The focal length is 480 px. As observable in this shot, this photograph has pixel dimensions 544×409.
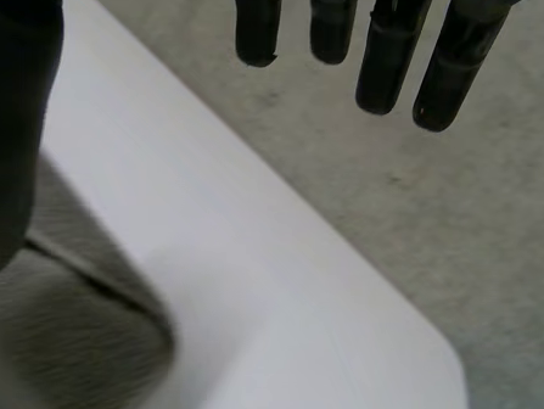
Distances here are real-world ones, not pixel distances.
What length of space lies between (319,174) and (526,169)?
0.843ft

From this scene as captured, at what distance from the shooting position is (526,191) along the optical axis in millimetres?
613

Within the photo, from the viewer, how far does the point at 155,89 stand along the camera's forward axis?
627 millimetres

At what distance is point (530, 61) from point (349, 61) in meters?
0.207

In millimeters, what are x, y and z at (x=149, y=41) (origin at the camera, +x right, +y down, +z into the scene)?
(-182, -241, 708)

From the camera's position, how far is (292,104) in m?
0.670

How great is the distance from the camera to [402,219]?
0.665 meters

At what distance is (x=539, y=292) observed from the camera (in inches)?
25.08

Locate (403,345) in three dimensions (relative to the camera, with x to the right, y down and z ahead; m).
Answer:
(0.155, 0.166, 0.571)

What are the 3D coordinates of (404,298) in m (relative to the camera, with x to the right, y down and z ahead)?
(0.186, 0.133, 0.681)

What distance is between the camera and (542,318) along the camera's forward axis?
0.644 m

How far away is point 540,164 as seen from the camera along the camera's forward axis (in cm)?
60.1

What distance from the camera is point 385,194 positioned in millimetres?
663

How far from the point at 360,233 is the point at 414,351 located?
0.585 ft

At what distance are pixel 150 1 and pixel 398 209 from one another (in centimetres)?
46.1

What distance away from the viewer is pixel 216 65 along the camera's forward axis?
68.7 cm

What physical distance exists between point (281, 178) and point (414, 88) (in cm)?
21.1

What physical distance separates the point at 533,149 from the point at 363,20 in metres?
0.261
